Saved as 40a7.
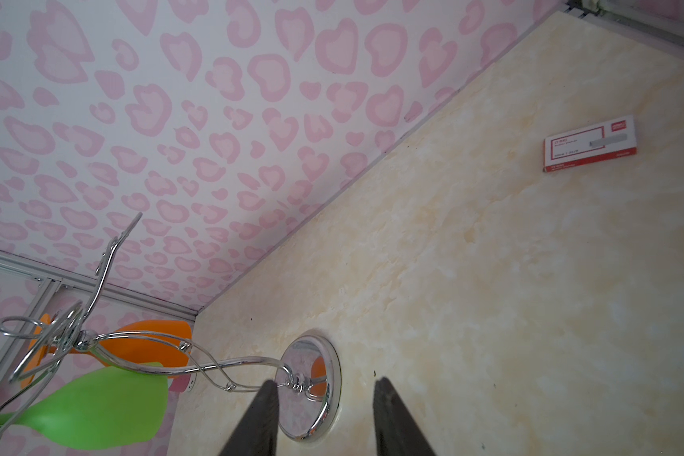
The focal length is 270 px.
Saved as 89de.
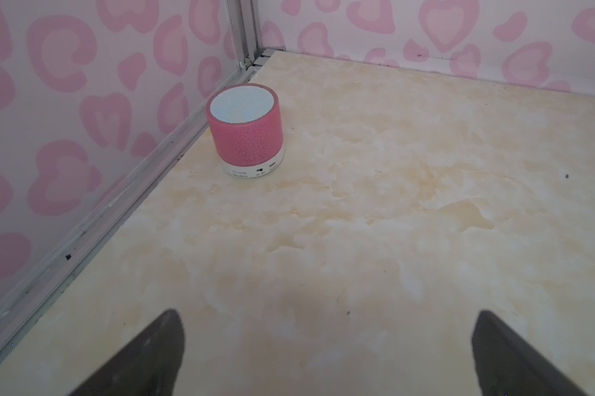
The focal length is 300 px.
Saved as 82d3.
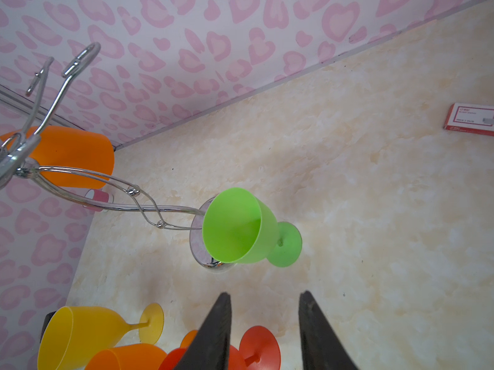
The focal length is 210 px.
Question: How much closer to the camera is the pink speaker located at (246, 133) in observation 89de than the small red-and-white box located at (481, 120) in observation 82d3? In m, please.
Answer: 0.054 m.

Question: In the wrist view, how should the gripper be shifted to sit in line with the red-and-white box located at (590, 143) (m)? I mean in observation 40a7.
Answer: 0.286 m to the right, then 0.047 m up.

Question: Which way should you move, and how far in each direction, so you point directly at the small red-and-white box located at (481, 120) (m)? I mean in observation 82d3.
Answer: 0.317 m to the right, then 0.033 m up.

